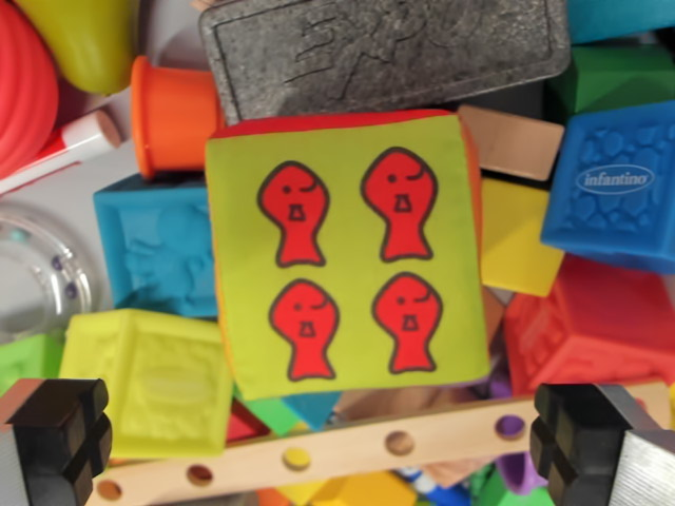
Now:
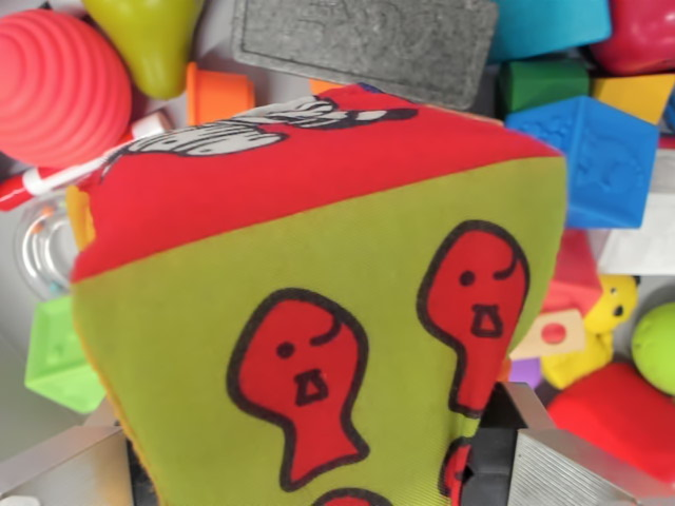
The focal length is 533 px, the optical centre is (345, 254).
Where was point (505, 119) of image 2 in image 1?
[566, 122]
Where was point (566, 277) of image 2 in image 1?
[645, 341]
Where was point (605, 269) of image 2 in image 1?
out of view
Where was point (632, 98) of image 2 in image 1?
out of view
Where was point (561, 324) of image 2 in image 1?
[634, 399]
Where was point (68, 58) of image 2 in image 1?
out of view
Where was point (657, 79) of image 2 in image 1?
out of view
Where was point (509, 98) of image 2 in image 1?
[571, 97]
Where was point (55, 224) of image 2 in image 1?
out of view
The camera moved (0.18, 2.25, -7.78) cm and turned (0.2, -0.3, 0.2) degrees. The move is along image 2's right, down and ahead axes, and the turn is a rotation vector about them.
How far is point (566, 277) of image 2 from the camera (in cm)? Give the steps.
In image 1: (645, 341)
Lens distortion: small
Corrected for the turn = (645, 341) rotated by (-0.2, 0.3, -0.2) degrees = (649, 342)
Shift in x = 649 - 566 = 83 px
Pixels from centre = 649 - 345 = 304 px
Depth = (focal length · move right - pixels from centre · move ahead) / shift = (533 · 0.18 - 304 · (-7.78)) / 83 = (95.94 - (-2365.12)) / 83 = 2461.06 / 83 = 29.7 cm
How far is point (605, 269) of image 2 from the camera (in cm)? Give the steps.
In image 1: out of view, so can't triangulate
Depth by eye ≈ 31.0 cm
